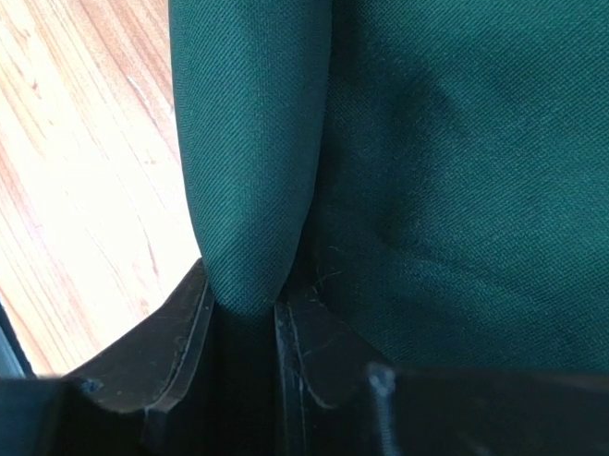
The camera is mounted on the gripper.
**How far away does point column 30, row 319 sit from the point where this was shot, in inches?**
I'd say 8.7 inches.

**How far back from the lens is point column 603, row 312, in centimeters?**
Roughly 11.6 centimeters.

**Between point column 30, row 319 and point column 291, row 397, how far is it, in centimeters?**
They're about 18.2 centimeters apart.

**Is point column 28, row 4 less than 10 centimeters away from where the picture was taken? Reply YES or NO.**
NO

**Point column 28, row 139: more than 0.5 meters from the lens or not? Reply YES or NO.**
NO

